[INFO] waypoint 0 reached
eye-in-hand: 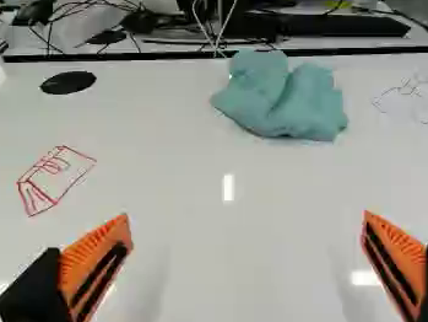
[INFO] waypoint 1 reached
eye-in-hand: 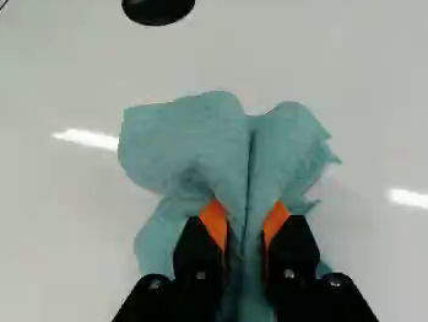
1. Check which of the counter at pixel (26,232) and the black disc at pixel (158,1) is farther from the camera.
The black disc sits farther back.
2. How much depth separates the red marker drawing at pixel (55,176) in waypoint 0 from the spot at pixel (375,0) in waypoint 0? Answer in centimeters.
About 40.0 centimeters.
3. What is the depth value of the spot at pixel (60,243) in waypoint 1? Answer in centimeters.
Depth: 23.0 centimeters.
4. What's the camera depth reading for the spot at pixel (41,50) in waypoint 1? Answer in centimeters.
Around 32.3 centimeters.
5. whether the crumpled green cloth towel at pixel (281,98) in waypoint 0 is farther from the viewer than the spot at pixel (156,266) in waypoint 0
yes
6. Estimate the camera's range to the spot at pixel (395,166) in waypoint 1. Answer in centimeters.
Depth: 24.2 centimeters.
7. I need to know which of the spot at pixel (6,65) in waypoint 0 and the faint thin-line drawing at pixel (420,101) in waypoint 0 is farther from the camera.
That would be the spot at pixel (6,65) in waypoint 0.
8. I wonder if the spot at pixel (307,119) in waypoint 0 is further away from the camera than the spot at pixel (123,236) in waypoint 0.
yes
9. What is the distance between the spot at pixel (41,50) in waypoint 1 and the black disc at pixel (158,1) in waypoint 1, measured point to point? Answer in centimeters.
Just about 13.8 centimeters.
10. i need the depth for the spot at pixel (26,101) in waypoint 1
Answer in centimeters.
Maybe 29.4 centimeters.
